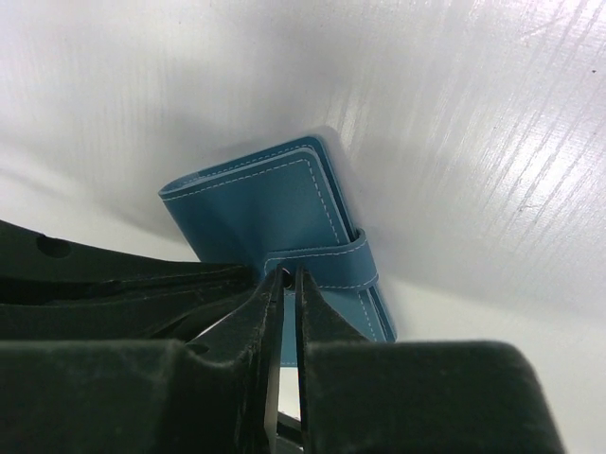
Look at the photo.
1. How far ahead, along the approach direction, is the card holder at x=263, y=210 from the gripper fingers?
1.7 centimetres
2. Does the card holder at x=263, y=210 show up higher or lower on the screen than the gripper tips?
Higher
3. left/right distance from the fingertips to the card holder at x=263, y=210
Left 1.0 centimetres
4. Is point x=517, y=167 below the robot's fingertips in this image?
No
